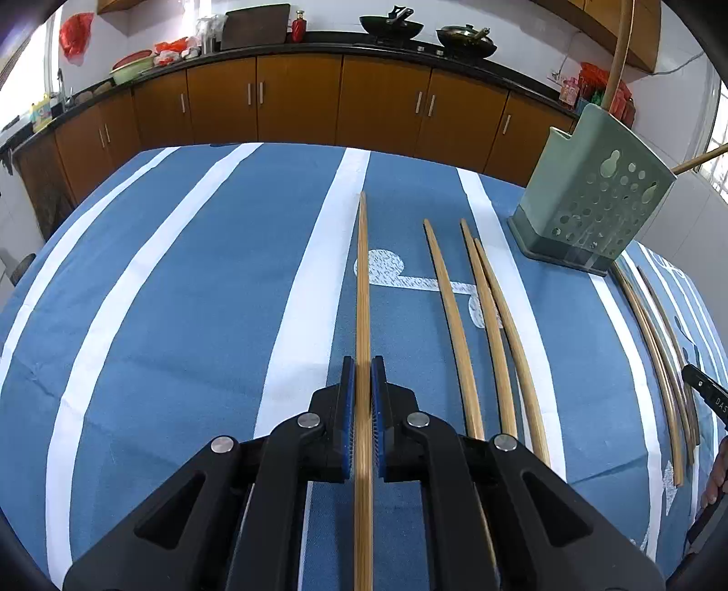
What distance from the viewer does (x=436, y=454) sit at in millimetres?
60

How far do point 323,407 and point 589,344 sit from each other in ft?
0.64

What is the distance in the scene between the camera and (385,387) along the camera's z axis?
0.09m

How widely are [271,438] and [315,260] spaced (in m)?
0.12

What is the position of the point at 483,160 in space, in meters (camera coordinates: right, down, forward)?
(0.602, -0.673, 1.192)

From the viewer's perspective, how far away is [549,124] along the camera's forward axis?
0.97 m

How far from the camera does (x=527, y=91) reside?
0.87m

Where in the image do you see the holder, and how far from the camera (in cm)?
(591, 200), 15.5 cm

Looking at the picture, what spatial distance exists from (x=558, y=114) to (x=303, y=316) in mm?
1550

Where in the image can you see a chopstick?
(362, 291)

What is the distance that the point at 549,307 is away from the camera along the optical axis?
0.571ft

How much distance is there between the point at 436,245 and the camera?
0.19 meters

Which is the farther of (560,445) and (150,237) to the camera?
(150,237)

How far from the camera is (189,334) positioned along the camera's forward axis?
0.418 feet

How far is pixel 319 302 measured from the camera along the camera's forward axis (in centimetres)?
15.2

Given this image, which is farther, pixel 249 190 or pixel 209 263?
pixel 249 190

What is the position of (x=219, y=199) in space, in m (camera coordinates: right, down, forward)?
(-0.121, -0.081, 0.206)

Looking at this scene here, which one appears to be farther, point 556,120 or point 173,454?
point 556,120

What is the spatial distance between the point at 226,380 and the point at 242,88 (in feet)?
4.39
